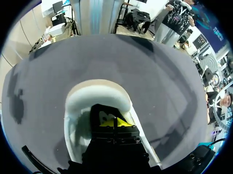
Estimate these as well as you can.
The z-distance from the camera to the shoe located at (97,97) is 2.8 inches.
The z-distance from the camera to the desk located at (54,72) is 6.2 inches.
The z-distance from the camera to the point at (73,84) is 6.3 inches.
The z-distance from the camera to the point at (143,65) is 8.4 inches.
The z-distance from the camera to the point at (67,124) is 3.1 inches.
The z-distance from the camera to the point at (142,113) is 6.5 inches.
